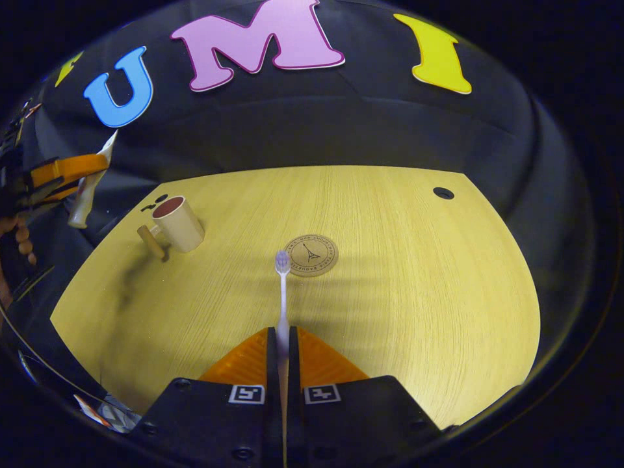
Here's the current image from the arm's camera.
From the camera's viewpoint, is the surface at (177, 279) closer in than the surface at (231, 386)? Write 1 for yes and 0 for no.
0
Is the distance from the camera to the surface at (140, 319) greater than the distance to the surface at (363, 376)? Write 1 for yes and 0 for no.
1
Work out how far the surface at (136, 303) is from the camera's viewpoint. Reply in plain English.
26.2 cm.
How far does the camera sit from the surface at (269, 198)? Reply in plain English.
46.4 cm or so.
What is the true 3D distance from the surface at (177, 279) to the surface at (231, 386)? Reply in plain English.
It's about 32.6 cm.
